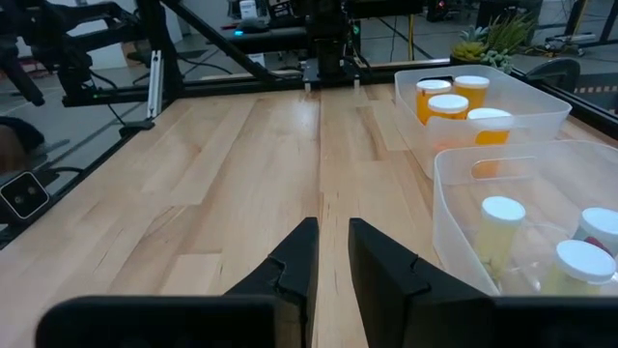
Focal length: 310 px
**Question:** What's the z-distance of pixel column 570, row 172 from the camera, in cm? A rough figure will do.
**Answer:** 34 centimeters.

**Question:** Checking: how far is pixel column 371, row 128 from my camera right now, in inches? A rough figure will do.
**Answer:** Approximately 20 inches.

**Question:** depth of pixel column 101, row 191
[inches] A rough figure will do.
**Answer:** 16 inches from the camera.

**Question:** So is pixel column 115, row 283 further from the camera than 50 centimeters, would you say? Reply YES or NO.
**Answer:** NO.

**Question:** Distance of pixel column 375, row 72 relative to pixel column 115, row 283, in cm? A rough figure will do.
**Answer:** They're about 63 centimeters apart.

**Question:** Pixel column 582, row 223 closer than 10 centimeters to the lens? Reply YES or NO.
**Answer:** NO.

